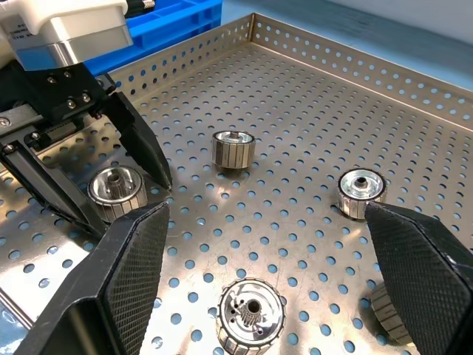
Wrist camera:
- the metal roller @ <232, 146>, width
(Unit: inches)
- About 1.3 inches.
